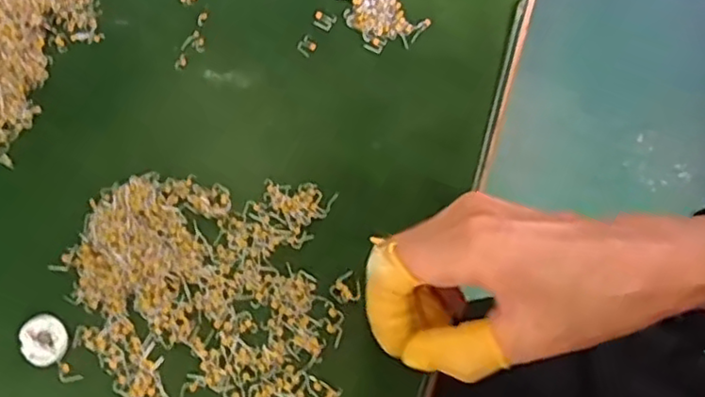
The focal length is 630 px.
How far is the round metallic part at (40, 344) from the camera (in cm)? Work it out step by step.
Opposite edges: (43, 313), (43, 368)
Actual span ≈ 2.8 cm
Apparent span = 368 − 313 = 55 px
Distance from the camera = focal length × actual span / apparent span = 630 × 2.8 / 55 = 32.1 cm
